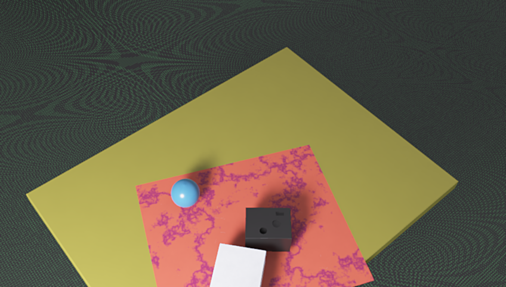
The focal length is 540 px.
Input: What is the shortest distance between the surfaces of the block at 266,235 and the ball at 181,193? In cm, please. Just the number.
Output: 10
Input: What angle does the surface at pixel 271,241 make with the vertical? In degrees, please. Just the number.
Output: 1
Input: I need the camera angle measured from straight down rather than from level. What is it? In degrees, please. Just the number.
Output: 39
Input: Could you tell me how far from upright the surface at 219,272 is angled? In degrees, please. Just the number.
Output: 90
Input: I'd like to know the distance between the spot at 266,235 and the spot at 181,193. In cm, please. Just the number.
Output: 19
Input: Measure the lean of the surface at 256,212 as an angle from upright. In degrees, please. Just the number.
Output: 90
